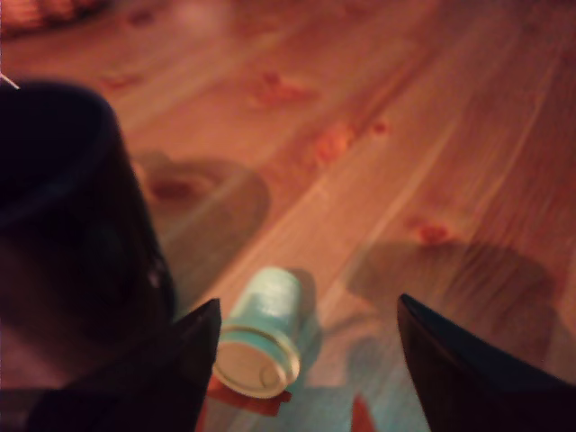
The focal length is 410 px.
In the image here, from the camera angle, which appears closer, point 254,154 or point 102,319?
point 102,319

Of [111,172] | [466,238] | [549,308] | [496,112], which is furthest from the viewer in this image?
[496,112]

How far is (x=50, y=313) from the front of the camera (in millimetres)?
122

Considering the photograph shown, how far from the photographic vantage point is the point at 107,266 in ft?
0.427

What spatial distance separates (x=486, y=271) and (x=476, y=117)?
0.469 ft

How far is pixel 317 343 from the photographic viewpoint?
0.176 metres

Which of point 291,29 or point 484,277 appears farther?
point 291,29

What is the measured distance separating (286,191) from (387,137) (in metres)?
0.088

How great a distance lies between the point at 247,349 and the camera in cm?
13.7

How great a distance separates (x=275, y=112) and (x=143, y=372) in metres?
0.244

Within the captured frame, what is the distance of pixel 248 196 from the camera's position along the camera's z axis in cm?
24.1

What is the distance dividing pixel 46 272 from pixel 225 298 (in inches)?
3.56

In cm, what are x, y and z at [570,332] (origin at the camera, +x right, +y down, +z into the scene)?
(12.4, 5.1, 17.9)

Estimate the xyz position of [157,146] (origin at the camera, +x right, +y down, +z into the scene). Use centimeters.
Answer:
(-8.7, -4.7, 27.6)

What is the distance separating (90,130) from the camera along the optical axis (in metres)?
0.150

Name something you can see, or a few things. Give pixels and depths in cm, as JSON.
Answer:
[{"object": "cup", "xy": [73, 226], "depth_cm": 11.2}, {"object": "capsule", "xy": [262, 334], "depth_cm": 13.9}, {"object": "table", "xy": [405, 135], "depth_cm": 28.4}]

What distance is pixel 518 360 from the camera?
0.088m

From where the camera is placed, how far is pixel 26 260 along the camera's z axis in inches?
4.20
